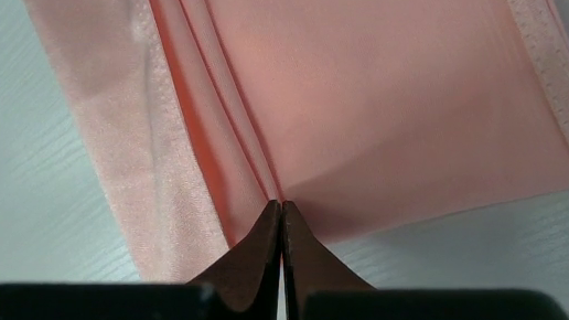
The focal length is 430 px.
What's the straight-line gap from fingertip to the cloth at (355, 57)?
a: 2.2 inches b: 0.9 inches c: 1.4 inches d: 0.6 inches
Answer: a: 2.2 inches
